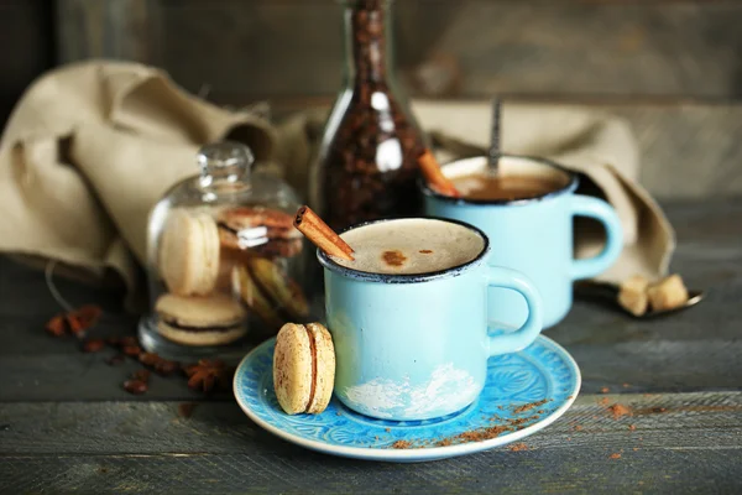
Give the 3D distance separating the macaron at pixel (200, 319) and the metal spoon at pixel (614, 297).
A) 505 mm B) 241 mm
B) 241 mm
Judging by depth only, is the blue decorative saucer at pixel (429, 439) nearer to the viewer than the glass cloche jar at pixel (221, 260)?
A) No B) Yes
B) Yes
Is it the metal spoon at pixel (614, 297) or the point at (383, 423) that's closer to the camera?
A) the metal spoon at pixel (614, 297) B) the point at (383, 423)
B) the point at (383, 423)
